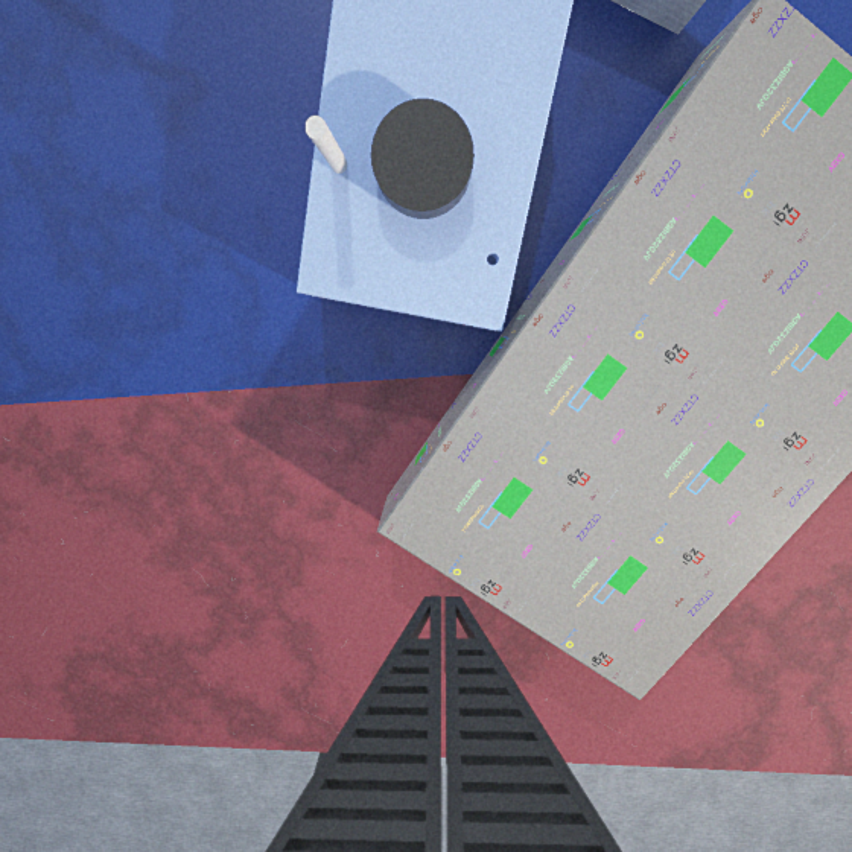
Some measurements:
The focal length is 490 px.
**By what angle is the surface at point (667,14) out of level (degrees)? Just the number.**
90

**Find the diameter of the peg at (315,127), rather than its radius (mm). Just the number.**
6

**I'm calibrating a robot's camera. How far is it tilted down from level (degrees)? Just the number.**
78

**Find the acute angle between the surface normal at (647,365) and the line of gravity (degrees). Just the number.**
0

